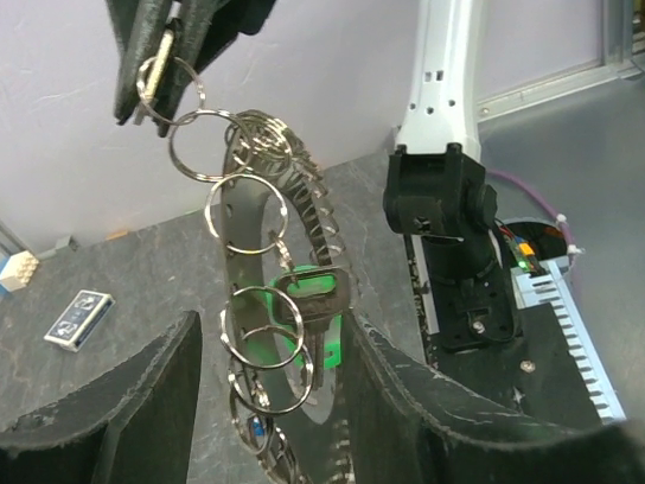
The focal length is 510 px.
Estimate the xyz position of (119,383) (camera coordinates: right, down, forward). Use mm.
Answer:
(-37, 26, 89)

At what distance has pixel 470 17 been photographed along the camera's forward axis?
44.1 cm

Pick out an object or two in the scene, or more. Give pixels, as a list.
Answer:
- green tag (336, 341)
- grey-headed key (314, 295)
- keyring (307, 204)

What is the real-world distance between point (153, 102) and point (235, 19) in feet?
0.229

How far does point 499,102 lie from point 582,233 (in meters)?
0.271

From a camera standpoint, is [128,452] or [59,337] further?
[59,337]

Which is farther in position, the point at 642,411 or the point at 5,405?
the point at 5,405

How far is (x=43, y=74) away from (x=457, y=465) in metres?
0.823

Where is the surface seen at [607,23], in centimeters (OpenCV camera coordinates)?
(35.1, -27.1, 67.4)

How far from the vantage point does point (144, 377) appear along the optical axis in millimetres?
92

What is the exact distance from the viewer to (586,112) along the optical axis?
2.145 feet

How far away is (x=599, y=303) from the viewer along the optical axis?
0.464 meters

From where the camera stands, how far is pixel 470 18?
44.1 cm

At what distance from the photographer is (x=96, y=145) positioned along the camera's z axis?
789 millimetres

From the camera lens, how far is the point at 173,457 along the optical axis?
0.339 ft

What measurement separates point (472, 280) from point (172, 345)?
0.432 m

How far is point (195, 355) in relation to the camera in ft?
0.433

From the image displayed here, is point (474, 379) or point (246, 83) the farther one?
point (246, 83)
